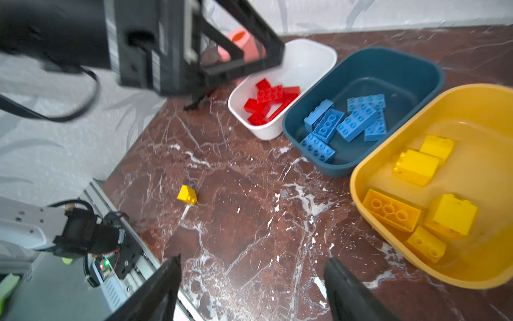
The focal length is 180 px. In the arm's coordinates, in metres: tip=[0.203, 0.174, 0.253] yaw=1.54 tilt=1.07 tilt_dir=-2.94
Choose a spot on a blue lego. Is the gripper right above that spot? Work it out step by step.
Blue lego: at (319, 151)
Spot straight below the gripper: (308, 274)
Offset right in the picture ≈ 0.057 m
Offset up in the picture ≈ 0.189 m
Picture right, in the arm's axes = (cos(yaw), sin(yaw)) = (cos(1.54), sin(1.54)) = (0.031, 1.000)
Picture up, in the arm's axes = (-sin(yaw), cos(yaw)) = (-1.000, 0.031)
Move = offset right × picture right + offset up × picture up = 0.057 × (0.031, 1.000) + 0.189 × (-1.000, 0.031) = (-0.187, 0.063) m
New position = tip + move = (0.203, 0.174) + (-0.187, 0.063) = (0.016, 0.237) m
Distance to move = √((-0.187)² + 0.063²) = 0.197 m
Lined up (within 0.02 m)? 0.197 ≥ 0.02, so no
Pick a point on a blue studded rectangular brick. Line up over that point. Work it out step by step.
Blue studded rectangular brick: at (312, 119)
Spot straight below the gripper: (308, 274)
Offset right in the picture ≈ 0.057 m
Offset up in the picture ≈ 0.253 m
Picture right, in the arm's axes = (cos(yaw), sin(yaw)) = (cos(1.54), sin(1.54)) = (0.031, 1.000)
Picture up, in the arm's axes = (-sin(yaw), cos(yaw)) = (-1.000, 0.031)
Move = offset right × picture right + offset up × picture up = 0.057 × (0.031, 1.000) + 0.253 × (-1.000, 0.031) = (-0.251, 0.065) m
New position = tip + move = (0.203, 0.174) + (-0.251, 0.065) = (-0.048, 0.239) m
Distance to move = √((-0.251)² + 0.065²) = 0.259 m
Lined up before moving (within 0.02 m)? 0.259 ≥ 0.02, so no
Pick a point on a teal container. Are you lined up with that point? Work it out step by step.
Teal container: at (376, 70)
Spot straight below the gripper: (308, 274)
Offset right in the picture ≈ 0.199 m
Offset up in the picture ≈ 0.333 m
Picture right, in the arm's axes = (cos(yaw), sin(yaw)) = (cos(1.54), sin(1.54)) = (0.031, 1.000)
Picture up, in the arm's axes = (-sin(yaw), cos(yaw)) = (-1.000, 0.031)
Move = offset right × picture right + offset up × picture up = 0.199 × (0.031, 1.000) + 0.333 × (-1.000, 0.031) = (-0.327, 0.209) m
New position = tip + move = (0.203, 0.174) + (-0.327, 0.209) = (-0.124, 0.383) m
Distance to move = √((-0.327)² + 0.209²) = 0.388 m
Lined up (within 0.02 m)? 0.388 ≥ 0.02, so no
